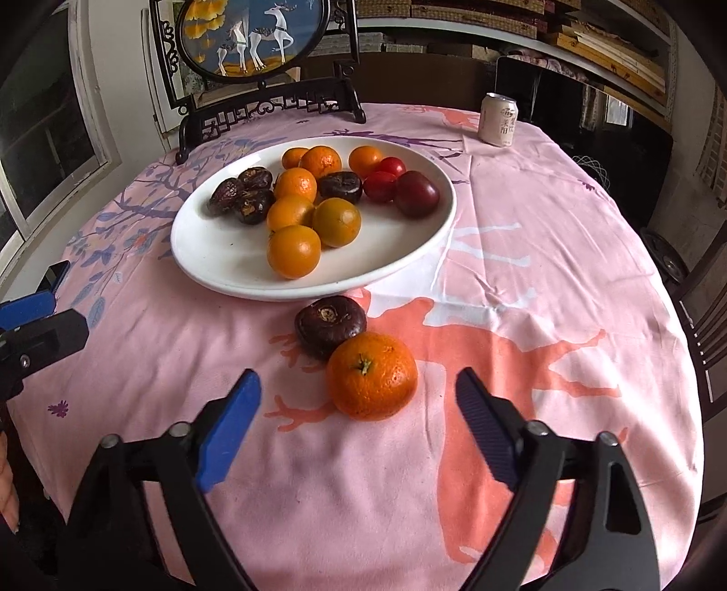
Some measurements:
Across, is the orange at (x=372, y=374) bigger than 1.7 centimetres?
Yes.

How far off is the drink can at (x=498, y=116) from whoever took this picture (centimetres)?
34.3 centimetres.

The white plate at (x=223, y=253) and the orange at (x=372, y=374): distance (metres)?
0.171 metres.

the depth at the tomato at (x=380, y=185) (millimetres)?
235 millimetres.

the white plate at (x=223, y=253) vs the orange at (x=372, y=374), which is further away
The white plate.

